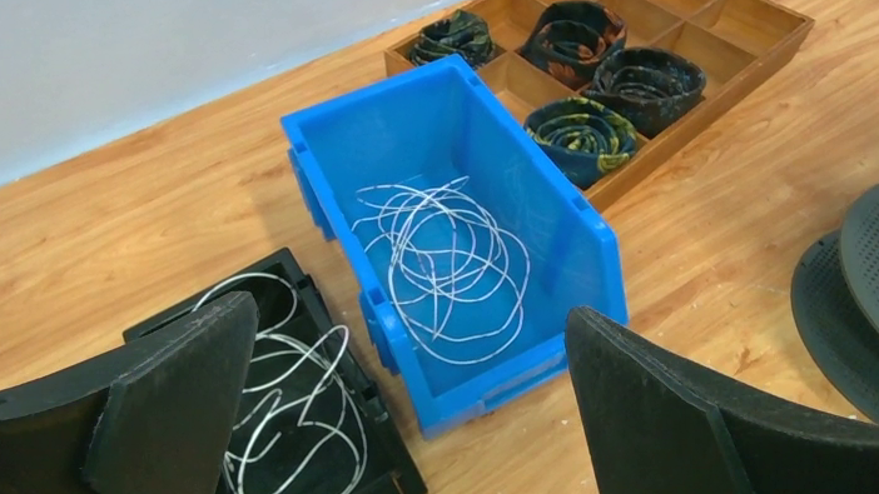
Can you estimate how long the blue bin located at [422, 129] is? No need to be exact. Spell it out. Ten inches
Compute the depth of the black tray located at [392, 488] in camera coordinates. No need to be exact. Spell it out. Thirteen inches
Find the true width of the blue bin located at [422, 129]. No need to be exact. Spell it out. Six inches
